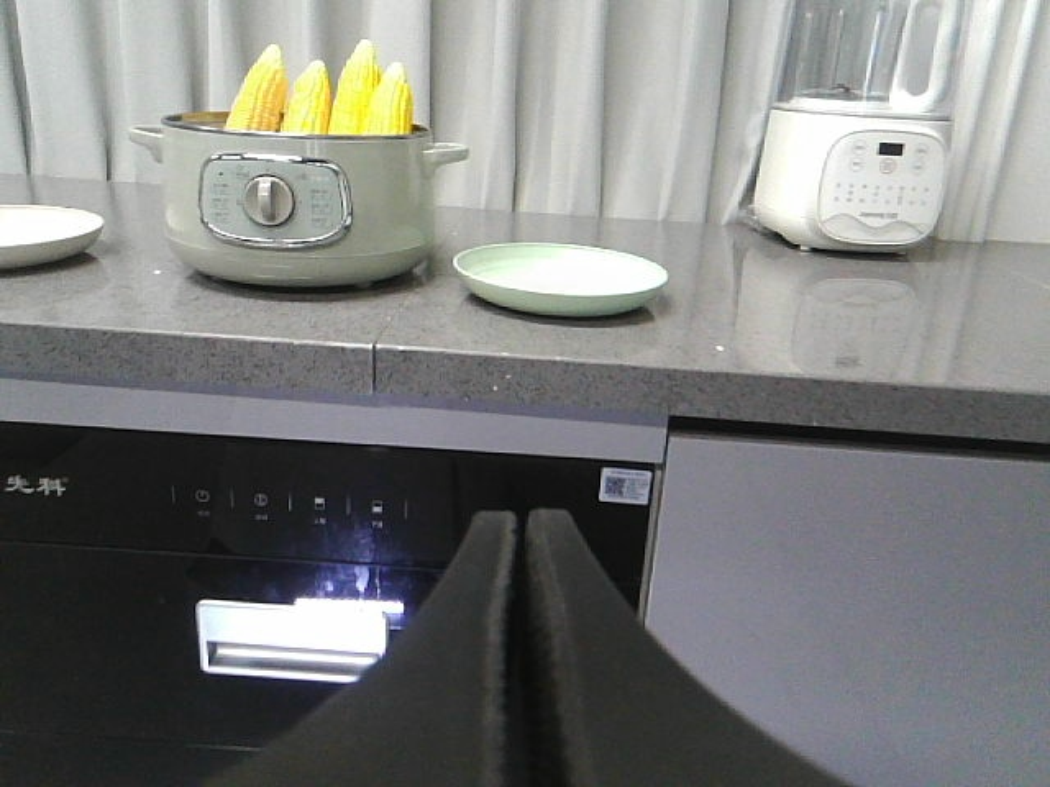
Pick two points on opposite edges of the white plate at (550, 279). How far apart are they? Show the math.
Real size ≈ 18.5 cm
Edge pixels: (463, 279), (666, 279)
Size in pixels = 666 - 463 = 203 px
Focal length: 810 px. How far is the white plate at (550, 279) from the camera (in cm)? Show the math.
Distance from the camera = focal length × real size / size in pixels = 810 × 18.5 / 203 = 73.8 cm
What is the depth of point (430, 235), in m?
0.775
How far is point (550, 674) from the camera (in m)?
0.082
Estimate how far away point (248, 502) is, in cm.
66.6
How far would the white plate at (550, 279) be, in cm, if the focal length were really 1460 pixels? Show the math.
Distance from the camera = focal length × real size / size in pixels = 1460 × 18.5 / 203 = 133.1 cm
